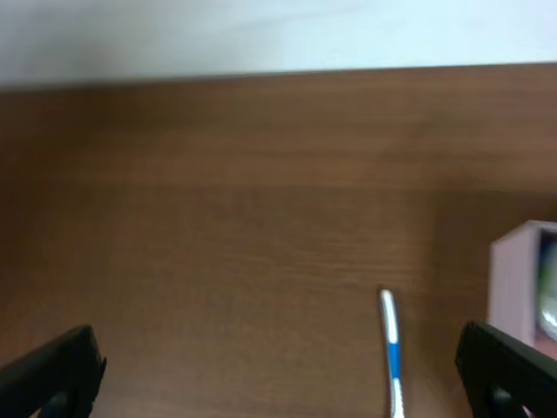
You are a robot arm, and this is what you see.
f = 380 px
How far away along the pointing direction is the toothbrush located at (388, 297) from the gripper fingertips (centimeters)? About 22.1 cm.
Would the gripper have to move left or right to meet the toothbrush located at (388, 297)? Right.
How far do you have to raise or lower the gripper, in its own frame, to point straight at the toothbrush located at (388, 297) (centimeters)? 16.5 cm down.
